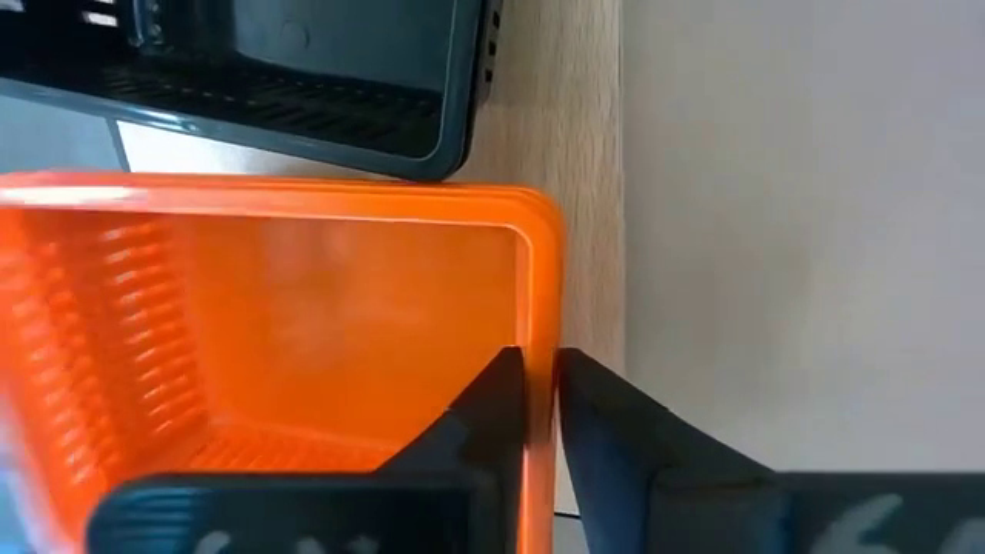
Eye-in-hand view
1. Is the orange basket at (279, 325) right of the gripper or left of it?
left
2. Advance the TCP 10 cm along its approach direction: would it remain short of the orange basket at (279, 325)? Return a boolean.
false
